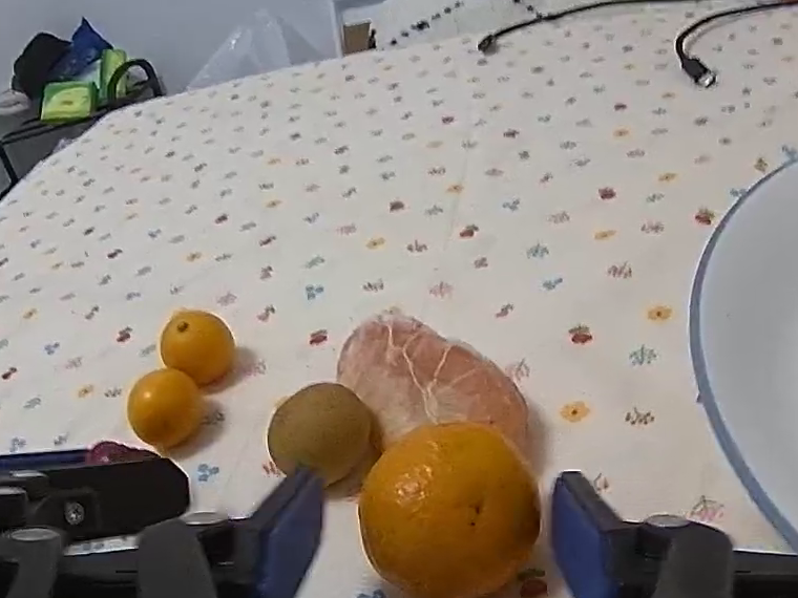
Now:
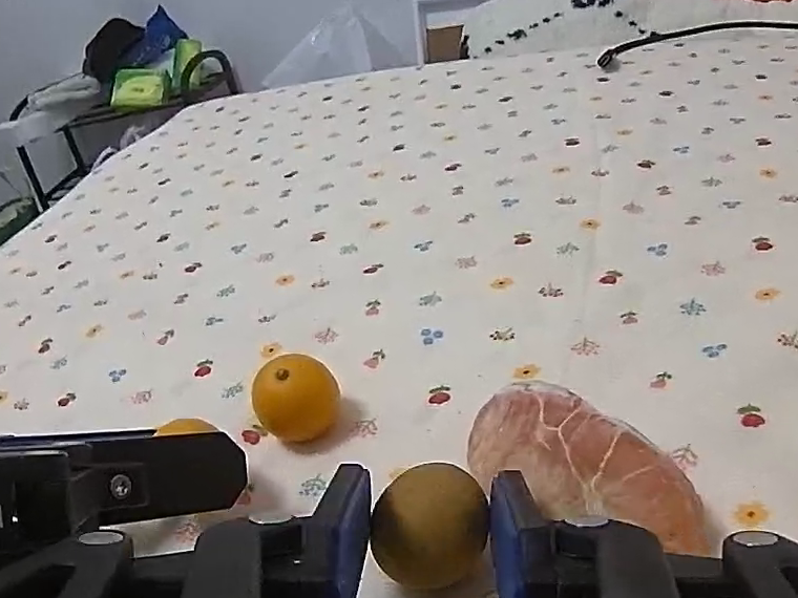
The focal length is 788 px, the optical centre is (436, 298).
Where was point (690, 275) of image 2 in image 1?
[539, 224]
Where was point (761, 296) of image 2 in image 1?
[599, 236]
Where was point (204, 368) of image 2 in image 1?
[124, 335]
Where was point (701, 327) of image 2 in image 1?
[544, 266]
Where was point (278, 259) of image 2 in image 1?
[188, 240]
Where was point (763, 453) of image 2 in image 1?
[589, 363]
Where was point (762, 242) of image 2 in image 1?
[606, 192]
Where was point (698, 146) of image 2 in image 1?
[560, 114]
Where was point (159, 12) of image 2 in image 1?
[83, 25]
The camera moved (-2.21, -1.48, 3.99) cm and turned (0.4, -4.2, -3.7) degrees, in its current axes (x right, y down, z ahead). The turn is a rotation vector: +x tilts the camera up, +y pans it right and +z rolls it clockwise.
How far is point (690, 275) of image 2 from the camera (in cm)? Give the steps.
Same point in image 1: (539, 224)
Lens distortion: too large to triangulate
Estimated depth ≈ 25.1 cm
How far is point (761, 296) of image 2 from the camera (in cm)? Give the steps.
Same point in image 1: (599, 236)
Lens distortion: too large to triangulate
Estimated depth ≈ 23.2 cm
